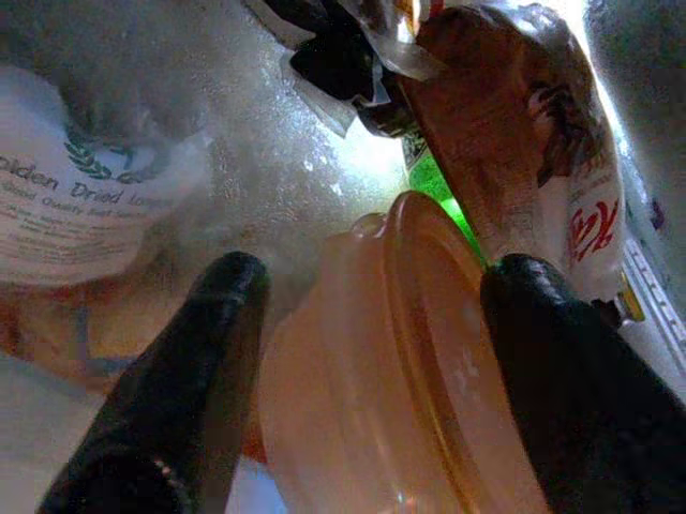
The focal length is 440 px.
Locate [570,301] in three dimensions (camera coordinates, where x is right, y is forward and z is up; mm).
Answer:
(40, 77, -8)

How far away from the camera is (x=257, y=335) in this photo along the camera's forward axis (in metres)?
0.094

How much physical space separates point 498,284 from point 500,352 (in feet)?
0.049

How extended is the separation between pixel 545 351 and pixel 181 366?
0.191 feet

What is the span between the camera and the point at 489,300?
10.1 centimetres

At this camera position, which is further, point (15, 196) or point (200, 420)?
point (15, 196)

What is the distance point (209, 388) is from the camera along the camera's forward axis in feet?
0.198

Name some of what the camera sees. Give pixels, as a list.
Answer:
- orange tub (397, 374)

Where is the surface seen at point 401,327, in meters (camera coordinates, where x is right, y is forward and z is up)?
(0.012, 0.098, -0.016)

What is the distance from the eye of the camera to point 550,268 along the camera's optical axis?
0.304 feet

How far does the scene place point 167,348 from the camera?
0.064 metres

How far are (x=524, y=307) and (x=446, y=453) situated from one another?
36 mm

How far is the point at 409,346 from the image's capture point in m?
0.095

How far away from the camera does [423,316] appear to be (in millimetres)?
100

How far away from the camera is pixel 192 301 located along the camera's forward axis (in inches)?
2.97

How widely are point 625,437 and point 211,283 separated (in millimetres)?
70
